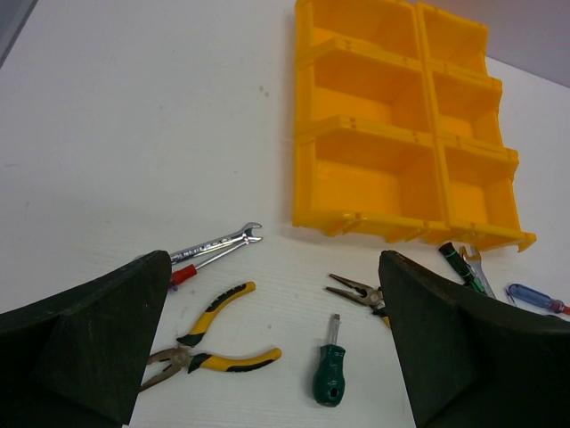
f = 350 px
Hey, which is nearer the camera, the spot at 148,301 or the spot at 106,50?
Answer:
spot at 148,301
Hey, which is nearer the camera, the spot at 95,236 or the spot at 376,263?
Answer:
spot at 95,236
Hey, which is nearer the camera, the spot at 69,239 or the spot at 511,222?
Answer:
spot at 69,239
